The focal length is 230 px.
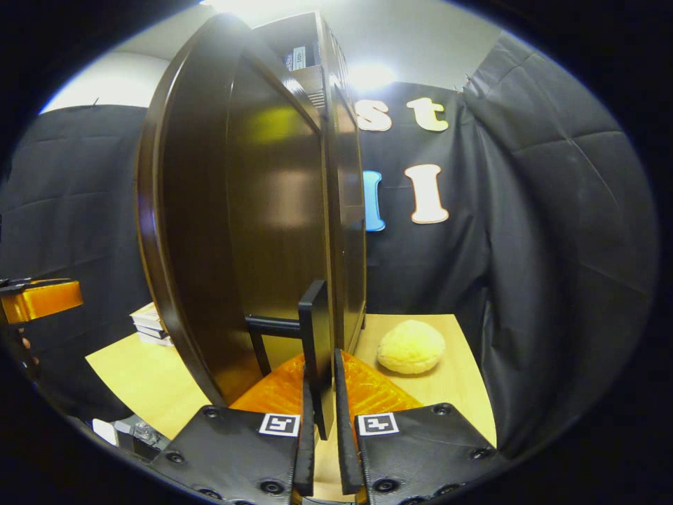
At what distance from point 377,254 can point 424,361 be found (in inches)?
22.25

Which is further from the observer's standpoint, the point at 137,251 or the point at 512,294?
the point at 137,251

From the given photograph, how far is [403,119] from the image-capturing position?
2.942ft

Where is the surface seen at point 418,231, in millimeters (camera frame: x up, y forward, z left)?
(106, 927, -358)

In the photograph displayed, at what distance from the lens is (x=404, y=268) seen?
944mm

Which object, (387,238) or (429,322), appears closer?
(429,322)

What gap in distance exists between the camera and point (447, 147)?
0.900 metres

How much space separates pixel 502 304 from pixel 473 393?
0.505m

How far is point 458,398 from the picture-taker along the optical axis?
34.3cm

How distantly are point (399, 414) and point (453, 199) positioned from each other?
41.71 inches

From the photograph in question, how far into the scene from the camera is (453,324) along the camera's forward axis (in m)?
0.686

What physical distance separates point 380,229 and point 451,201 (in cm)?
39.1

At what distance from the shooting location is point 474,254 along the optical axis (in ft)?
2.928

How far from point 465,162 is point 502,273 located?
62.5 cm

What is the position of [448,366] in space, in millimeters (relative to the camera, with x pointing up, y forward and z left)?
(-335, 470, -301)

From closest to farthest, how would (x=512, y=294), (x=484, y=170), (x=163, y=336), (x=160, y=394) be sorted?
(x=160, y=394), (x=163, y=336), (x=512, y=294), (x=484, y=170)

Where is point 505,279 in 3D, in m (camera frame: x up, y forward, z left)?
(-0.113, 0.696, -0.663)

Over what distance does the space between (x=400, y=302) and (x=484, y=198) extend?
0.666m

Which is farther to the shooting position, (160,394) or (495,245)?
(495,245)

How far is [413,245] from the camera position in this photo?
3.062 ft

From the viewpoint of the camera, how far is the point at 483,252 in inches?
33.32

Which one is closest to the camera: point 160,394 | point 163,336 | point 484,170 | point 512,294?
point 160,394

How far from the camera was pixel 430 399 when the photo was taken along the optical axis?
364 mm
